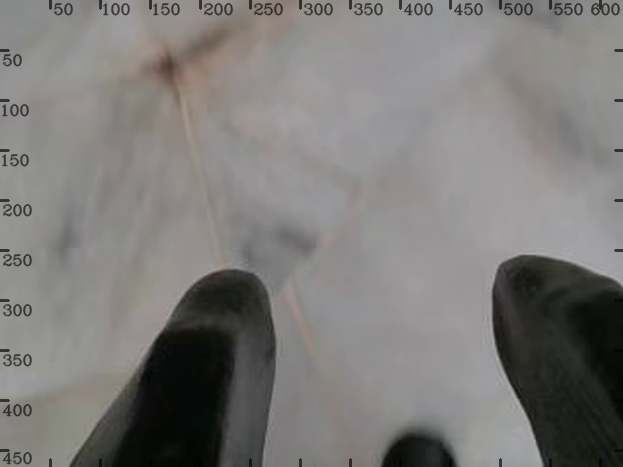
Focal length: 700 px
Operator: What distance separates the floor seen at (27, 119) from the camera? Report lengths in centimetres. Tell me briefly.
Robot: The camera is 79 centimeters from the floor seen at (27, 119).
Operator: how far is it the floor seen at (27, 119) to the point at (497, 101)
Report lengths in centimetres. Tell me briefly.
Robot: They're about 52 centimeters apart.
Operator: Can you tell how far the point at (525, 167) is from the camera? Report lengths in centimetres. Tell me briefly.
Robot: About 67 centimeters from the camera.
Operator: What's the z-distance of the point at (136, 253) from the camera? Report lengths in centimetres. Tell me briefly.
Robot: It's 71 centimeters away.
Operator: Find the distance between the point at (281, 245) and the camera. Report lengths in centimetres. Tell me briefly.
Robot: About 69 centimeters from the camera.
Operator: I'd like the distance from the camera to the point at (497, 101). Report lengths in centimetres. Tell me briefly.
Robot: Around 68 centimeters.
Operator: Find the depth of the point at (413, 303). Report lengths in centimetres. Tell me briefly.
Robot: The camera is 66 centimeters from the point at (413, 303).
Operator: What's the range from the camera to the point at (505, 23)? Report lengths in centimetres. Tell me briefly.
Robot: 70 centimeters, roughly.
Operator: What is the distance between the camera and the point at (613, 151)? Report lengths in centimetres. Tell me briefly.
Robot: The point at (613, 151) sits about 66 centimeters away.
